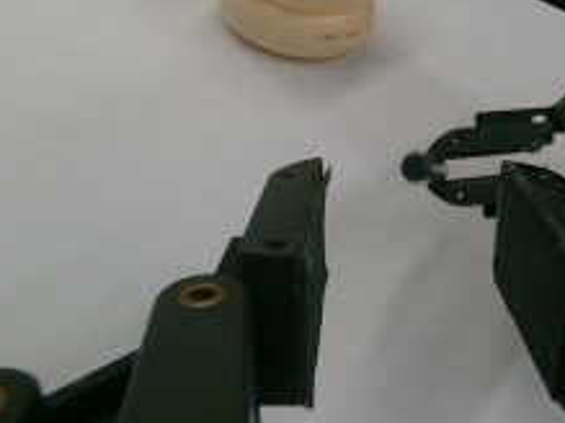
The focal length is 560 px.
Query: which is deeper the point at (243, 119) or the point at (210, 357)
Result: The point at (243, 119)
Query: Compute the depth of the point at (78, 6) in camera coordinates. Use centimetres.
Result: Approx. 35 cm
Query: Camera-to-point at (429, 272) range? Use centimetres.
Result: Approx. 25 cm
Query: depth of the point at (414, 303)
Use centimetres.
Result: Approx. 23 cm
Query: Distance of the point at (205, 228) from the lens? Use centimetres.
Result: Approx. 25 cm
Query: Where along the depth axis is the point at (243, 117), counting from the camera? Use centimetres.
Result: Approx. 30 cm
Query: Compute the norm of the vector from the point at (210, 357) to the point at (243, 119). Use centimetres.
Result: Approx. 25 cm
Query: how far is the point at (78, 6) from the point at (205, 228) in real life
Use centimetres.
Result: Approx. 19 cm
